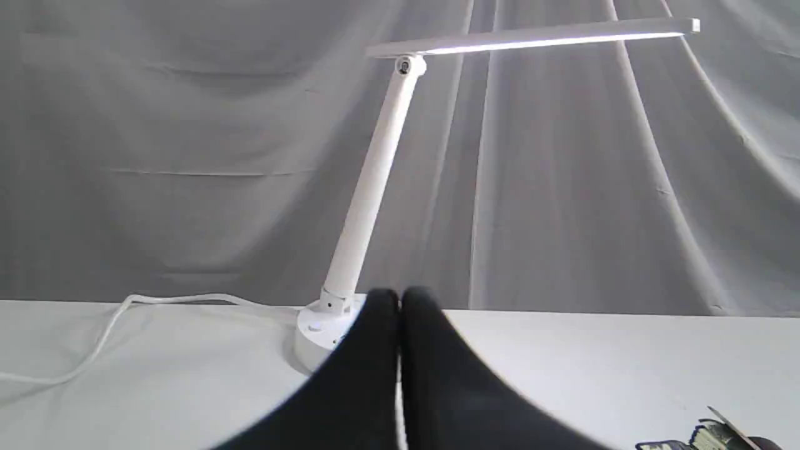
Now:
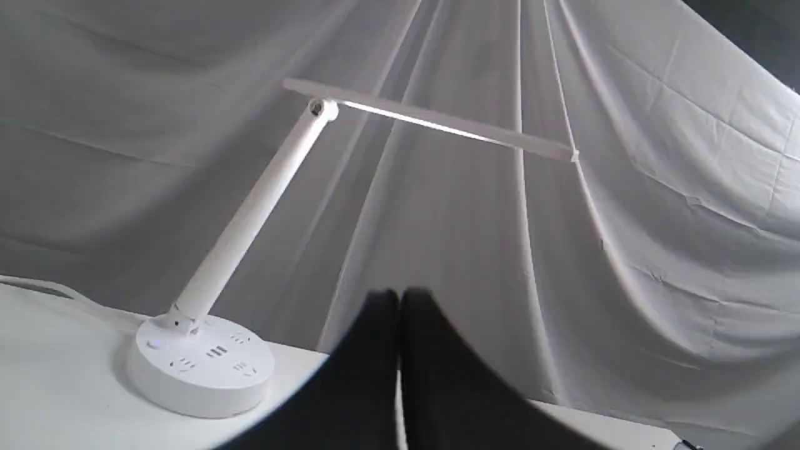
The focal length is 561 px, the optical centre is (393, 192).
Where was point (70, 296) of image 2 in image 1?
[234, 303]
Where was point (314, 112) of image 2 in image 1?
[402, 71]
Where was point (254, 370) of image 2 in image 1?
hidden
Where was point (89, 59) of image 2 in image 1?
[195, 97]
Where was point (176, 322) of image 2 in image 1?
[329, 304]
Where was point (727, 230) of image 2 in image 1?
out of view
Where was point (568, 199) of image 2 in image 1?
[694, 101]
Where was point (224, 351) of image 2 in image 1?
hidden
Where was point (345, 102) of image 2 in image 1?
[431, 52]
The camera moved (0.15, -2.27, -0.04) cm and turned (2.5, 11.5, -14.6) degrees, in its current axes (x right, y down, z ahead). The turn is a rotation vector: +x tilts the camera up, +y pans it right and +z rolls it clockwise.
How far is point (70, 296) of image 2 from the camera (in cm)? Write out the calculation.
Same point in image 1: (234, 303)
Lens distortion: small
With the camera's turn undone = (234, 303) rotated by (-2.5, -11.5, 14.6) degrees = (73, 276)
Disparity in y = 276 - 296 = -20 px
Pixels from centre = 276 - 192 = 84 px
Depth = (focal length * move down - pixels from centre * move ahead) / disparity = (561 * (-2.27) - 84 * (-0.04)) / (-20) = (-1273.47 - (-3.36)) / (-20) = -1270.11 / (-20) = 63.5 cm
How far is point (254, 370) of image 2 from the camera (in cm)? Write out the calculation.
Same point in image 1: hidden, so can't triangulate
Depth by eye ~ 58.2 cm
